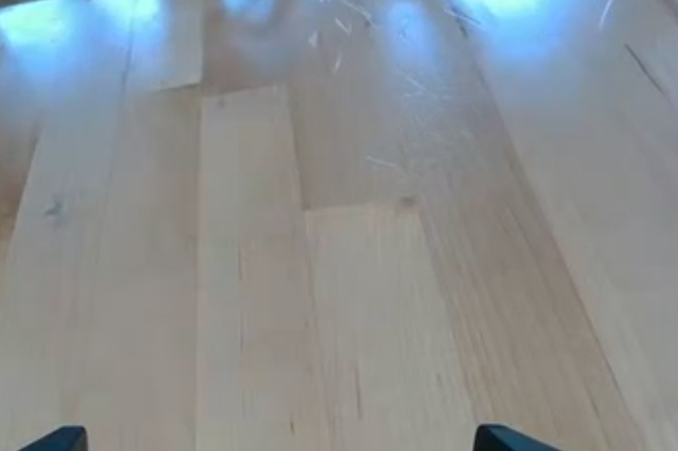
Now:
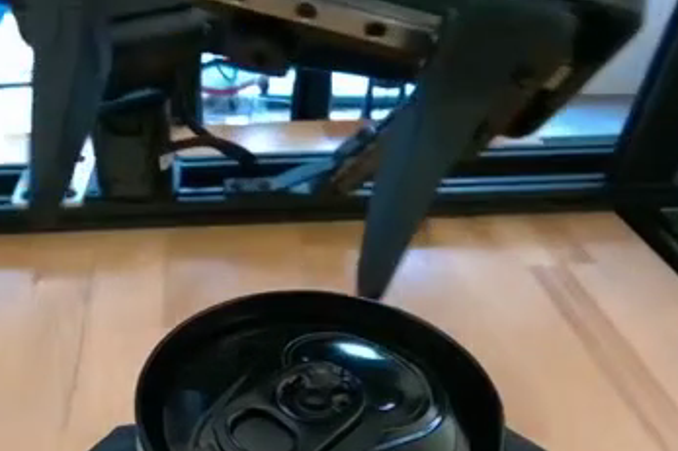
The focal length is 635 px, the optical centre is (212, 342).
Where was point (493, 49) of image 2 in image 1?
out of view
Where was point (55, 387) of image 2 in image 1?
[112, 68]
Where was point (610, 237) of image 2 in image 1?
out of view
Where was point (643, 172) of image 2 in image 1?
out of view
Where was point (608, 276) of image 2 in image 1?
out of view
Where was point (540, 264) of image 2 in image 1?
out of view
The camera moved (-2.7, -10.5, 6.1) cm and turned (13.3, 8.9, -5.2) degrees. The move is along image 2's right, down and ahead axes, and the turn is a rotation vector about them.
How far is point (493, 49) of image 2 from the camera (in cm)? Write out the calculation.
Same point in image 1: out of view, so can't triangulate
Depth ≈ 15.5 cm
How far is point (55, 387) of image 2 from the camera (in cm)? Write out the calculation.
Same point in image 1: (112, 68)
Lens distortion: small
Corrected for the turn = (112, 68) rotated by (-13.3, -8.9, 5.2) degrees = (36, 212)
Parallax in y = 212 − 387 = -175 px
Pixels from centre = 212 − 342 = -130 px
Depth = (focal length × move down − pixels from centre × move ahead) / parallax = (635 × (-10.5) − (-130) × 6.1) / (-175) = (-6667.5 − (-793)) / (-175) = -5874.5 / (-175) = 33.6 cm
